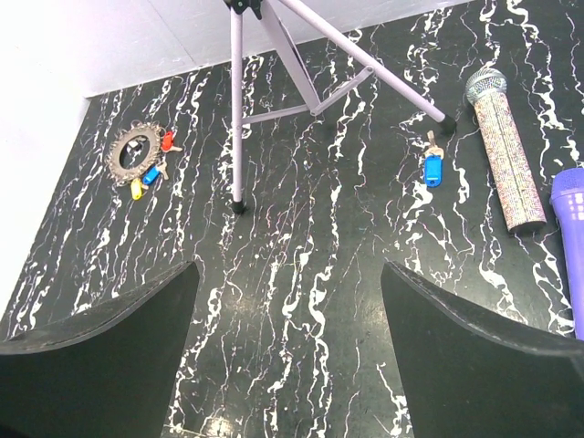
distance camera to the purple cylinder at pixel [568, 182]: 39 cm.
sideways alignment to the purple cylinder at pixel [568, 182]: 30 cm right.
